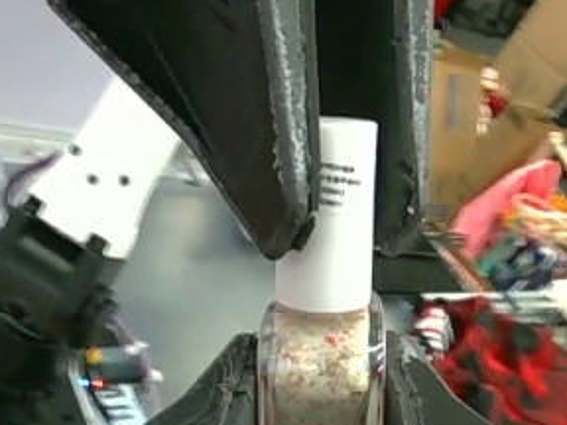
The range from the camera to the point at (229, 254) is 81.2 centimeters.
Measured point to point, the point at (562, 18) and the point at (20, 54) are 378.4 centimeters apart.
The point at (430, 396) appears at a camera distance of 10.8 centimeters.
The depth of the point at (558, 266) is 226.3 centimeters.
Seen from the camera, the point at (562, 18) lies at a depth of 401.6 centimeters.
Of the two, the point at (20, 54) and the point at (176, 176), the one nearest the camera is the point at (20, 54).
